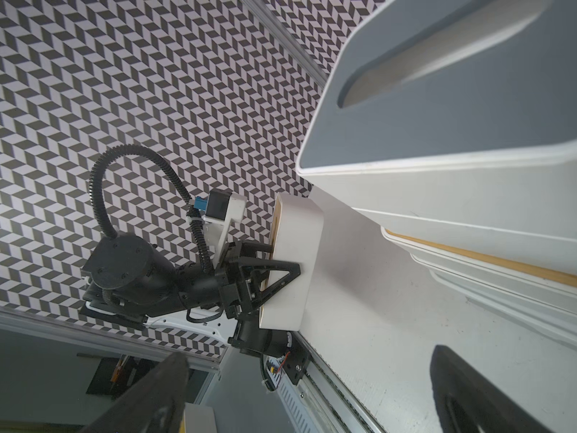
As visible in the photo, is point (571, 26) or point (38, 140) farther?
point (38, 140)

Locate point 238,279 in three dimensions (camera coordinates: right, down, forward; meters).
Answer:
(-0.063, 0.075, 0.304)

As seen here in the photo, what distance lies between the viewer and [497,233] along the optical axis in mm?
123

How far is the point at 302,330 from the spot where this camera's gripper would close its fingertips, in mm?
495

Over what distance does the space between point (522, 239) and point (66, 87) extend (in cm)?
84.6

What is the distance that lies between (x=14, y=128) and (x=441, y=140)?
833 mm

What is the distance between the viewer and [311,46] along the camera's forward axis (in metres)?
0.786

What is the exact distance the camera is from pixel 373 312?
0.438m

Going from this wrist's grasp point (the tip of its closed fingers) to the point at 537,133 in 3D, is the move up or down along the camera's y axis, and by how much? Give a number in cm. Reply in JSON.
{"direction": "up", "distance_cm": 7.6}

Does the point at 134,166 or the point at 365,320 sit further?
the point at 134,166

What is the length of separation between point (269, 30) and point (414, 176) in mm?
855

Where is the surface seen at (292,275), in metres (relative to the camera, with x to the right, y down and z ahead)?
(0.006, 0.075, 0.325)

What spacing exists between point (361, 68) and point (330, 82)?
0.100 feet

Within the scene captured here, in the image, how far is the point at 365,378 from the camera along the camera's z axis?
1.306ft

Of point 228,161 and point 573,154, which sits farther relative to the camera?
point 228,161

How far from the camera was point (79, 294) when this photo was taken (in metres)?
0.619

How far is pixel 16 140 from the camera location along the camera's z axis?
1.818 ft

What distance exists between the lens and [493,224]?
117mm

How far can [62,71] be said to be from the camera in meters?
0.577

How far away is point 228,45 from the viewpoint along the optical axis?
2.381 feet

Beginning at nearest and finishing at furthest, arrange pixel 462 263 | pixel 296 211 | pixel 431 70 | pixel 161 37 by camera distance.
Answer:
1. pixel 431 70
2. pixel 462 263
3. pixel 296 211
4. pixel 161 37

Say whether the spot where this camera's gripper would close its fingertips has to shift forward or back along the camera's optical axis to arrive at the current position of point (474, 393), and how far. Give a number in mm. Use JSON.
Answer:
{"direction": "back", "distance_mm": 25}

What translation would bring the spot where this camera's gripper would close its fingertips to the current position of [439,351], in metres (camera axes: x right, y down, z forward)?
(0.050, -0.008, -0.007)

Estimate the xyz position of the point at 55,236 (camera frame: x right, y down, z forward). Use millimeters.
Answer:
(-573, 45, 592)

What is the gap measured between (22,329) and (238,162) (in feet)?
2.149

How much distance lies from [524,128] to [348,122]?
3.44 inches

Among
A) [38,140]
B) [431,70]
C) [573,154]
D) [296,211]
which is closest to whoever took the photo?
[573,154]
